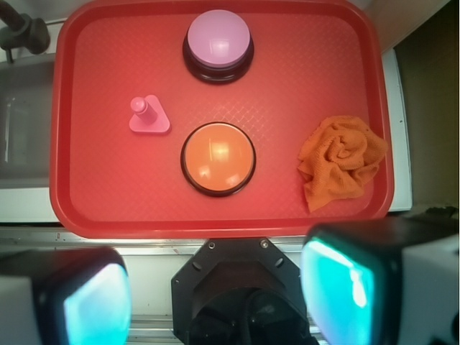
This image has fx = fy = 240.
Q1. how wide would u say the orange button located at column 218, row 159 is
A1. It's about 7.5 cm across.

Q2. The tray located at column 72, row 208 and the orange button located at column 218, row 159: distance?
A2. Close to 17.8 cm.

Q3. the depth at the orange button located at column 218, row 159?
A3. Depth: 24.3 cm.

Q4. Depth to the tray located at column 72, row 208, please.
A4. Looks like 26.6 cm.

